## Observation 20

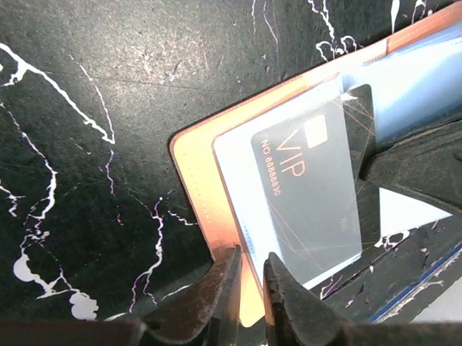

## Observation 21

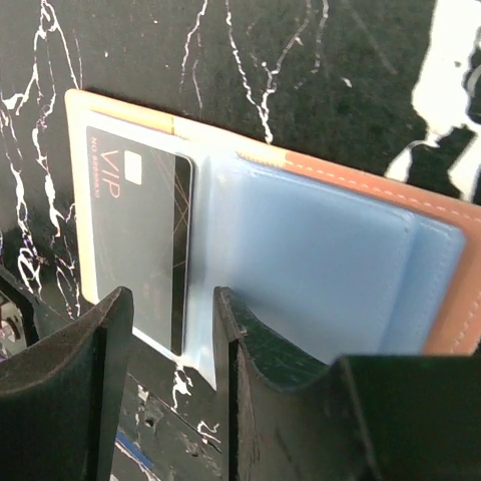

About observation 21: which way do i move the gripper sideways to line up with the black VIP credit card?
left

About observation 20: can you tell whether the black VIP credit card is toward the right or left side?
right

